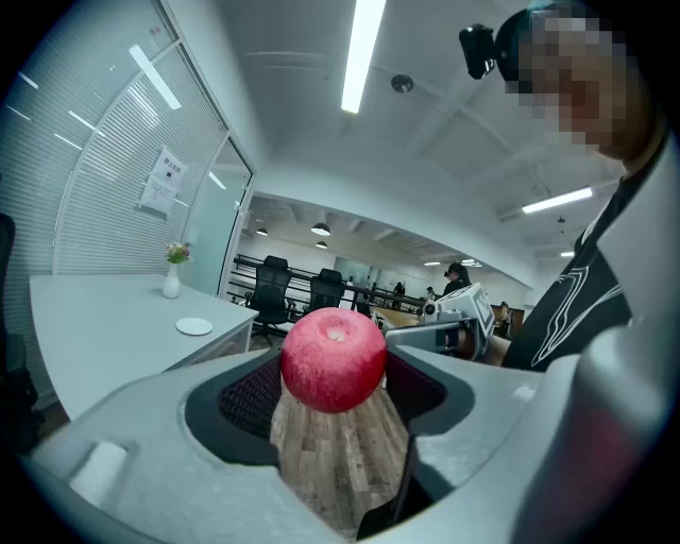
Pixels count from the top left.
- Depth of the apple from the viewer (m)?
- 0.08 meters
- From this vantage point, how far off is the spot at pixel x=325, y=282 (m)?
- 2.34 meters
